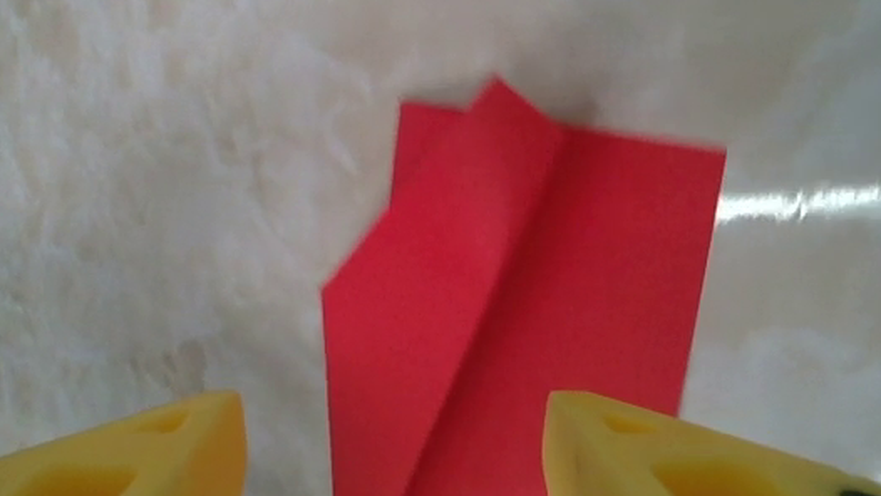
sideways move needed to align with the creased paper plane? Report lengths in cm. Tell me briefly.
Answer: 3.5 centimeters right, approximately.
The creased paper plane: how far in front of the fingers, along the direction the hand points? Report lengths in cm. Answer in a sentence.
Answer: I'd say 7.0 centimeters.
